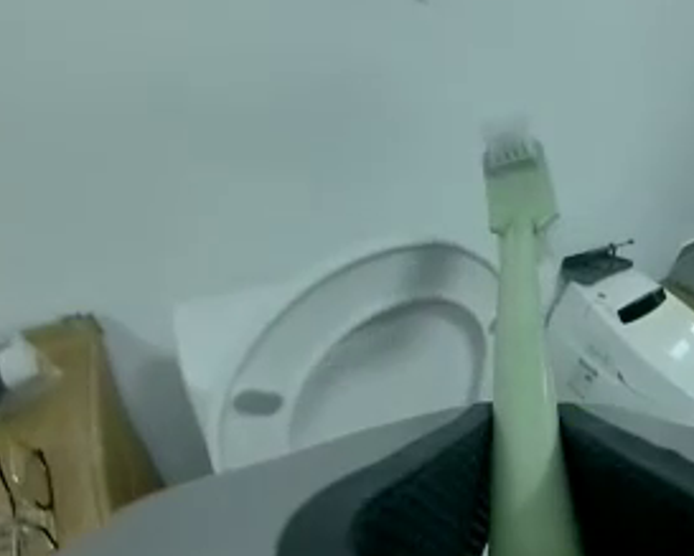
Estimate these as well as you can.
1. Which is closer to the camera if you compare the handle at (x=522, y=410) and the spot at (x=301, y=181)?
the handle at (x=522, y=410)
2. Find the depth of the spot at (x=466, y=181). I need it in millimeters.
600 millimeters
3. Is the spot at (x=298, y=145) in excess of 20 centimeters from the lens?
yes
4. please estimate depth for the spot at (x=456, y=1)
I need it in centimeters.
41.9 centimeters
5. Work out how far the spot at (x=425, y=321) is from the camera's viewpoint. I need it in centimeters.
38.7 centimeters
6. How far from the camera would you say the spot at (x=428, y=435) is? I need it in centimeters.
9.5 centimeters
